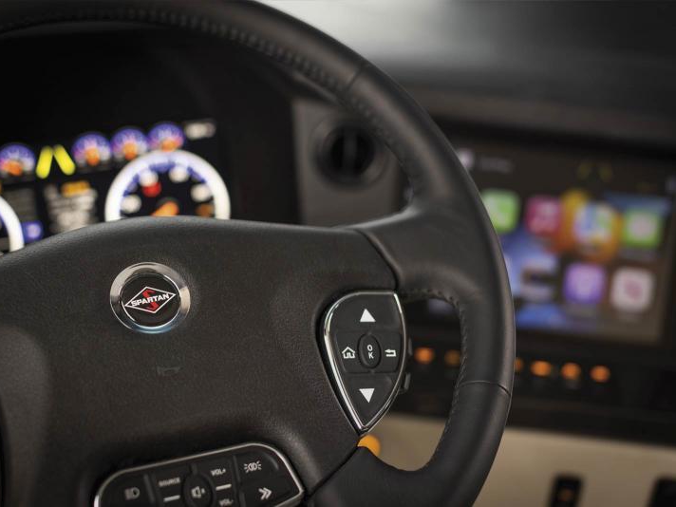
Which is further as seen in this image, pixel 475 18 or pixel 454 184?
pixel 475 18

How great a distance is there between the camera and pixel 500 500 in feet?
4.22

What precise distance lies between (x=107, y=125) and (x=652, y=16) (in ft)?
2.53

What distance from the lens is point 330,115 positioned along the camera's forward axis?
125 centimetres

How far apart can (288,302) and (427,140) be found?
198 mm

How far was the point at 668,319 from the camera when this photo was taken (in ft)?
4.23

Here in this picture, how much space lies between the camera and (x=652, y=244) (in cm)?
128

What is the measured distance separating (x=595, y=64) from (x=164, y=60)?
64 centimetres

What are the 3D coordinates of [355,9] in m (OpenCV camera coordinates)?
(0.02, -0.34, 1.20)

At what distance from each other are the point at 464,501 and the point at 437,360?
636 millimetres

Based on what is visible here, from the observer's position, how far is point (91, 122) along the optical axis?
123 centimetres

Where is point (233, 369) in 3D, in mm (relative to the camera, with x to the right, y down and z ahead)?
(-82, 90, 667)

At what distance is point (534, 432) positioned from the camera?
1270 millimetres

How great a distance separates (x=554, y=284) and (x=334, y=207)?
0.35 m

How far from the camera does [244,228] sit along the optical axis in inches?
28.1

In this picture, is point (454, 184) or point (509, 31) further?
point (509, 31)

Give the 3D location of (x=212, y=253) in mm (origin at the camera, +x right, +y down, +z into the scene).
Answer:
(-102, 0, 696)

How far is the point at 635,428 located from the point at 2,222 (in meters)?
0.96

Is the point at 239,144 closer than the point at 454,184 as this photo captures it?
No

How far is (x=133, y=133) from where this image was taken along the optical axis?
124cm

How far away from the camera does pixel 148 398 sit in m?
0.65
